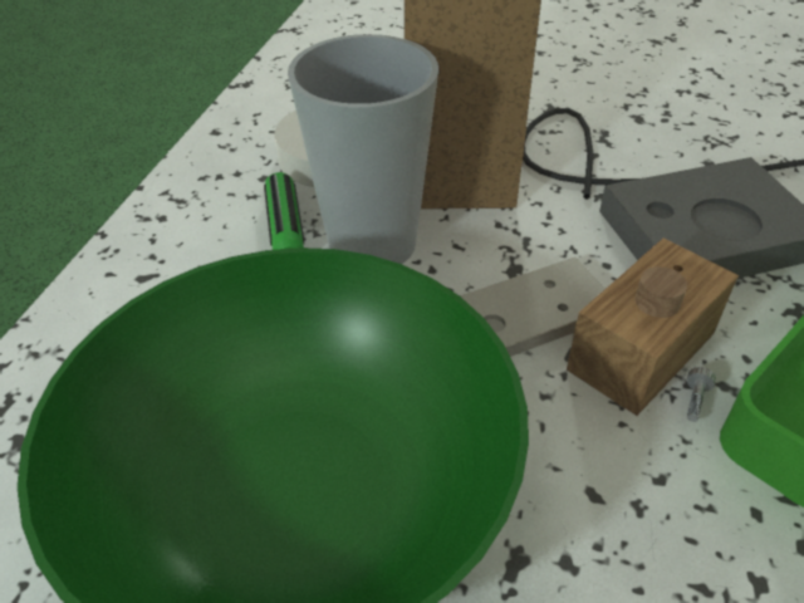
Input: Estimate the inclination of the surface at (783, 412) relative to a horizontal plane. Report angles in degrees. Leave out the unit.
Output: 0
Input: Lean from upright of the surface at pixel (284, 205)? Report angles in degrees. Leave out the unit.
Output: 82
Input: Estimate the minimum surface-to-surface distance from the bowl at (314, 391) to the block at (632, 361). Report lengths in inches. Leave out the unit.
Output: 1.9
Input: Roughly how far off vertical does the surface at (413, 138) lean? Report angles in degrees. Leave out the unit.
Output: 6
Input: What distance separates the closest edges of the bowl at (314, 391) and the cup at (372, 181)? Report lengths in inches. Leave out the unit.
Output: 1.5
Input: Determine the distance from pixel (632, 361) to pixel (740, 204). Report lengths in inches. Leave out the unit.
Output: 5.9
